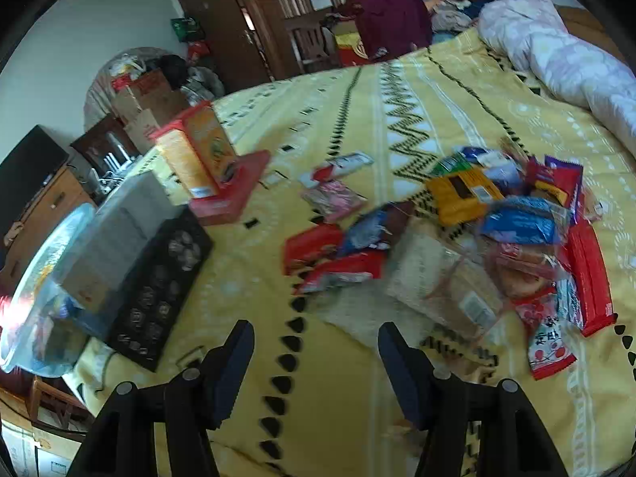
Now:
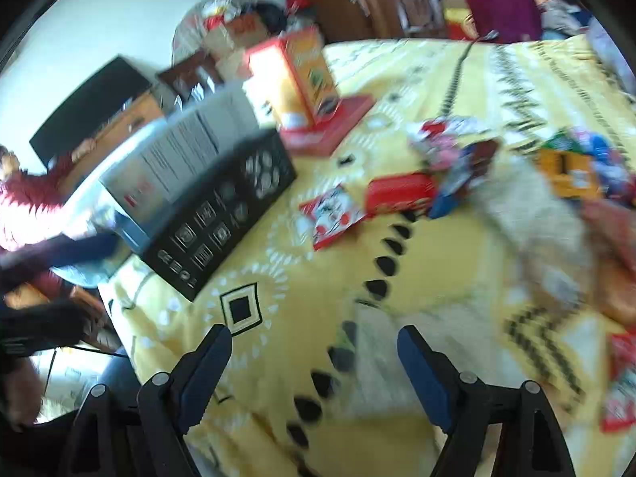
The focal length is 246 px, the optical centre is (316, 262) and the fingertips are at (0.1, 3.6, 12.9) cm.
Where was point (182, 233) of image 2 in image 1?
[132, 316]
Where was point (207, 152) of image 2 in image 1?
[136, 241]
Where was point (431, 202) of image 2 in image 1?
[336, 247]
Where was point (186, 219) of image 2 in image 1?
[133, 304]
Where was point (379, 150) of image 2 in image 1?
[279, 206]
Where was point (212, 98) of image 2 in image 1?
[131, 186]
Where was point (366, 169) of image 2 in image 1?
[272, 227]
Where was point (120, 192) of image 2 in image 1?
[73, 288]
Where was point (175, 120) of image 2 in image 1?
[104, 213]
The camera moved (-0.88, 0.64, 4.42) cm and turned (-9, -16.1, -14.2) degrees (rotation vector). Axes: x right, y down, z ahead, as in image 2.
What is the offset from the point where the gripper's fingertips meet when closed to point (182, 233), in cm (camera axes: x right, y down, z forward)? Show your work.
In image 1: (132, 316)
Lens distortion: too large to triangulate
Estimated depth ≈ 18.8 cm
Right of the camera ≈ -11.5 cm
Down from the camera ≈ -2.5 cm
From the fingertips = (right, down, depth) − fingertips = (-11.5, -2.5, 18.8) − (0.1, 3.6, 12.9) = (-11.6, -6.1, 5.9) cm
Between the fingers? no
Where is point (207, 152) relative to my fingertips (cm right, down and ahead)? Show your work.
In image 1: (136, 241)
Lens distortion: too large to triangulate
Estimated depth ≈ 19.8 cm
Right of the camera ≈ -10.2 cm
Down from the camera ≈ -10.3 cm
From the fingertips = (right, down, depth) − fingertips = (-10.2, -10.3, 19.8) − (0.1, 3.6, 12.9) = (-10.3, -13.9, 6.9) cm
Between the fingers? no
